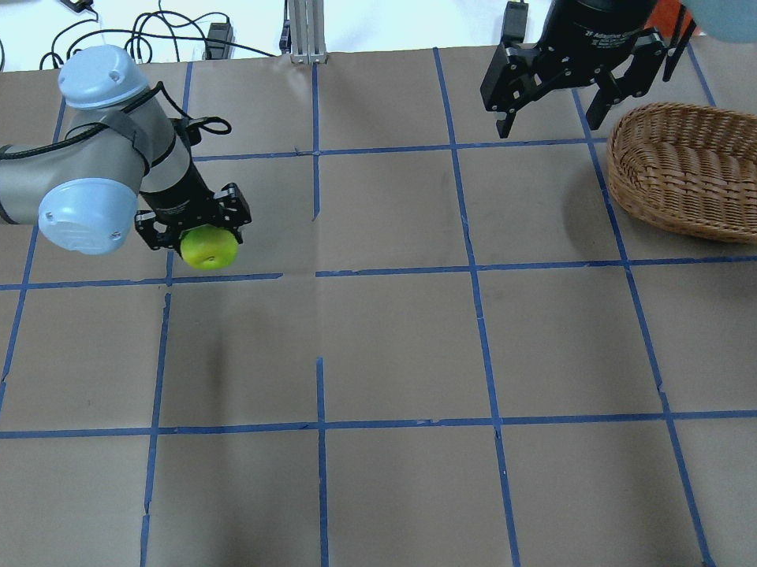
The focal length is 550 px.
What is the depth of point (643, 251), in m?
0.868
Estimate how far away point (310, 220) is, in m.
0.924
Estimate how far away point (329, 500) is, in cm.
74.0
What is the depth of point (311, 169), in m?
0.967
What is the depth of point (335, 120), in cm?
100.5
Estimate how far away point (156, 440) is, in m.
0.791
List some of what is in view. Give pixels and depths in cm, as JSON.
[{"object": "wicker basket", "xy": [717, 174], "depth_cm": 89.9}, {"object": "aluminium frame post", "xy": [307, 16], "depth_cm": 96.7}]
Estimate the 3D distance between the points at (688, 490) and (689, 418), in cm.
9.9
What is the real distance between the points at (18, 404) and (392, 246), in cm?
62.5
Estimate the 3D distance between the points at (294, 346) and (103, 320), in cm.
30.7
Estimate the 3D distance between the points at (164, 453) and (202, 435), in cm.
5.8
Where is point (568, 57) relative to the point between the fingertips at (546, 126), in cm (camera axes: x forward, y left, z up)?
-11.6, 3.3, 2.4
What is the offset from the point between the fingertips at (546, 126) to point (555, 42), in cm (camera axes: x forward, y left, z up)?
-11.7, 4.4, 3.6
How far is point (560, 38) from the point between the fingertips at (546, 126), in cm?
13.5
